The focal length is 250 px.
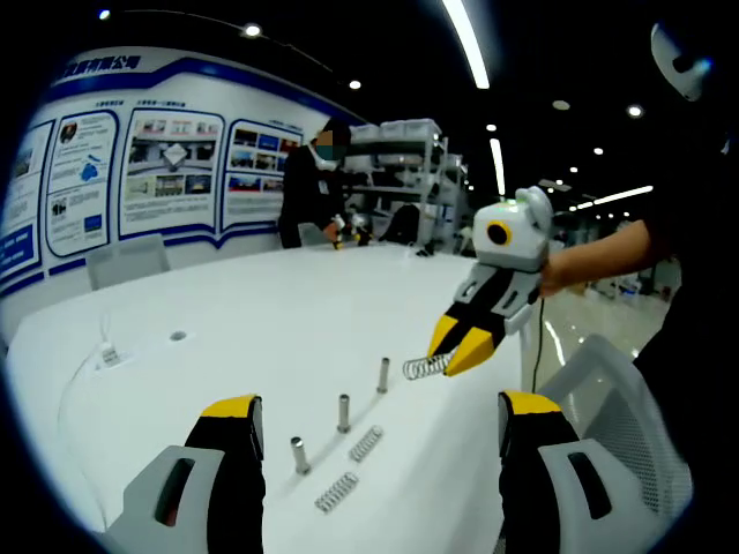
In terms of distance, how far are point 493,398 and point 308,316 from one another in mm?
427

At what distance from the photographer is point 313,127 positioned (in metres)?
2.456

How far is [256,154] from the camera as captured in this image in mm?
1966

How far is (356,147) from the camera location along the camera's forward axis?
106.22 inches

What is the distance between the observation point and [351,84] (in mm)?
2197

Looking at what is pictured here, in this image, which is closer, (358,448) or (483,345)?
(483,345)

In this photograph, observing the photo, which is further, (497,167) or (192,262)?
(497,167)

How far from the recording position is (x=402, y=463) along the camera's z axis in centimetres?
22.0

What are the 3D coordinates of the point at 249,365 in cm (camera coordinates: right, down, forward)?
(-21.1, 13.6, 35.1)

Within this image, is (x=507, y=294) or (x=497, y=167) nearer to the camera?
(x=507, y=294)

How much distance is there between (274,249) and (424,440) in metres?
2.608

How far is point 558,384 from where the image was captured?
0.262 metres

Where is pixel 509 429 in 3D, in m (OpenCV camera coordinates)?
(0.049, 0.054, 0.069)

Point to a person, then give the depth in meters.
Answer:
(319,184), 1.460 meters

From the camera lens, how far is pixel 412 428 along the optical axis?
0.896ft

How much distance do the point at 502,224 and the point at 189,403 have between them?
0.441m

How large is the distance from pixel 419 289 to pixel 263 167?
2149 millimetres

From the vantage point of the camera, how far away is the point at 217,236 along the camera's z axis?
1873 millimetres
